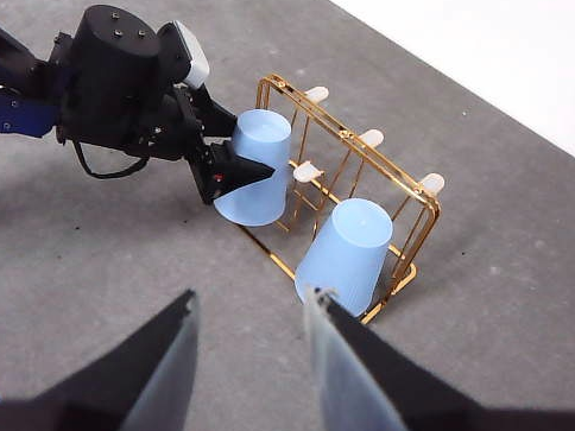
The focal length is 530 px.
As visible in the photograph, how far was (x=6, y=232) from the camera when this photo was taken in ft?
1.894

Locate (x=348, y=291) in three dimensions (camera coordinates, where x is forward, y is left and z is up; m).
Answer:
(0.507, -0.057, -0.071)

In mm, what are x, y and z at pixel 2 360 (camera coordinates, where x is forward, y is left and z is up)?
(495, 265, -135)

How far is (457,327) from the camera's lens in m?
0.603

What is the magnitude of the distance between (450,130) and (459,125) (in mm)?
21

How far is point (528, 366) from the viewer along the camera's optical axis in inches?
23.17

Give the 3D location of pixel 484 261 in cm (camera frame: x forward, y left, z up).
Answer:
(66.4, -23.7, -5.6)

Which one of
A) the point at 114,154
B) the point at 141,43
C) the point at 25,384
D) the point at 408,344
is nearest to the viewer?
the point at 141,43

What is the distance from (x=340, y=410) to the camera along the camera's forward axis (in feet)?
0.346

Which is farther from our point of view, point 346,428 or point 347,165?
point 347,165

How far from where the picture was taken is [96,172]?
2.122 ft

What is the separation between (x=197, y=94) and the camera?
464mm

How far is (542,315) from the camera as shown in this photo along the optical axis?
2.070 feet

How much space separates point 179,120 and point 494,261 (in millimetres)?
429

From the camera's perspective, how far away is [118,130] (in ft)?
1.422

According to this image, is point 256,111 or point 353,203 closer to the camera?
point 353,203

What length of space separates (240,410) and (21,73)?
34.9cm

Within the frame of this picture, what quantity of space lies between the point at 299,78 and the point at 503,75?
30.7 centimetres

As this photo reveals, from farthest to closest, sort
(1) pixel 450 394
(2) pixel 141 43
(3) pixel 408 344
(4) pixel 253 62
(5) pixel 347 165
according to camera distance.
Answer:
(4) pixel 253 62 → (5) pixel 347 165 → (3) pixel 408 344 → (2) pixel 141 43 → (1) pixel 450 394

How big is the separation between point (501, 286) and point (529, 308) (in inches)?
1.42

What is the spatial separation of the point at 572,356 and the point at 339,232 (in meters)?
0.327

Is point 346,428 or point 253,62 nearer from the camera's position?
point 346,428

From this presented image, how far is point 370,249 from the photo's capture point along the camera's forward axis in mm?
465
